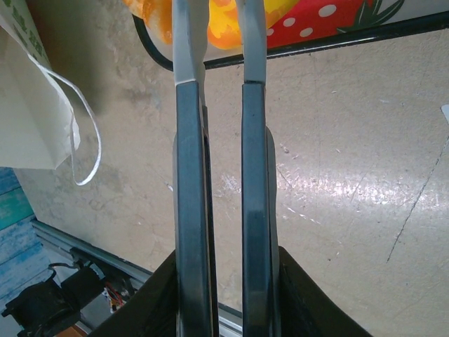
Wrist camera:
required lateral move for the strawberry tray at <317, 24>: Right.
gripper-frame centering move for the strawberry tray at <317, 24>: 0.049 m to the right, 0.073 m up.
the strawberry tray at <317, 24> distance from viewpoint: 0.153 m.
